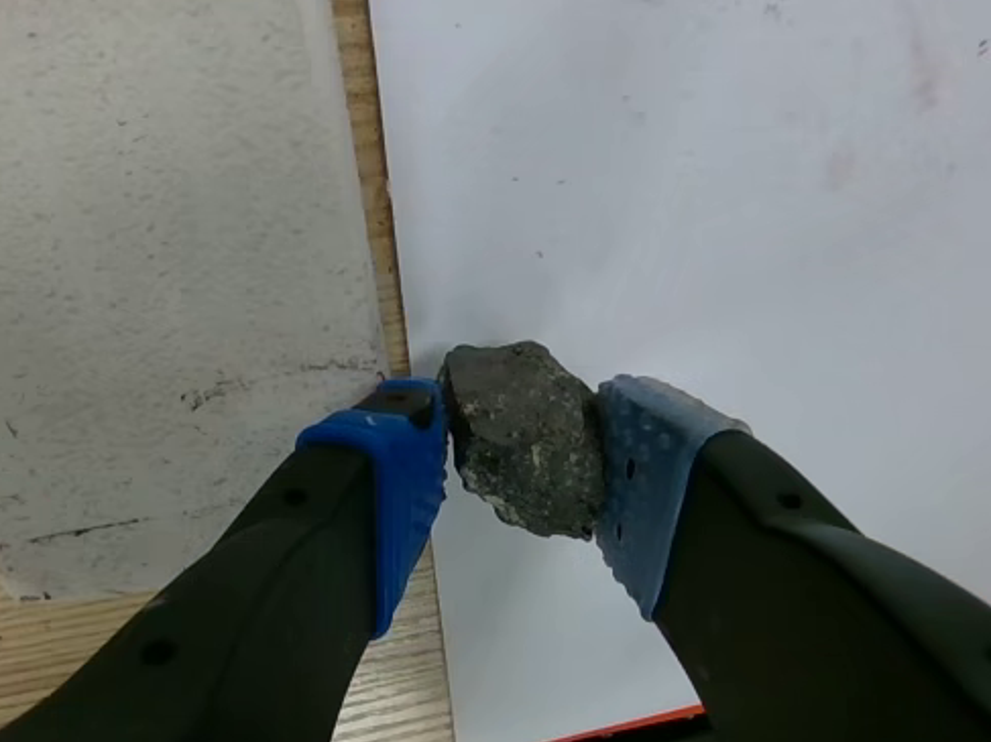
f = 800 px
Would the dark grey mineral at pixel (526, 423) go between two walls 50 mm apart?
yes
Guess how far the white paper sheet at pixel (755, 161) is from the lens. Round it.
It's roughly 0.11 m from the lens.
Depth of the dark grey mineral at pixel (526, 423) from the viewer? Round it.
It's 0.12 m away.
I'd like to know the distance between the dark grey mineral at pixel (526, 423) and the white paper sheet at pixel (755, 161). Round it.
I get 0.05 m.
